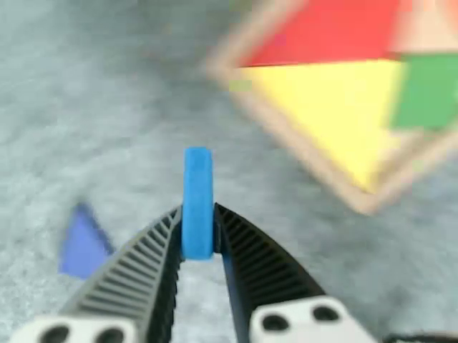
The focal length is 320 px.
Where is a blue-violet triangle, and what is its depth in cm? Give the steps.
Pixel: (84, 242)
Opposite edges: (65, 235), (114, 249)
Size in pixels = sqrt((114 - 65)**2 + (249 - 235)**2) = 51 px
Real size ~ 3.2 cm
Depth = focal length * real size / size in pixels = 320 * 3.2 / 51 = 20.1 cm
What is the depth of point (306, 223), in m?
0.194
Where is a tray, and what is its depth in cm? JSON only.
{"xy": [300, 140], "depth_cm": 16.0}
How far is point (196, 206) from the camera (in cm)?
11.0
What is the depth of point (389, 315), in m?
0.236
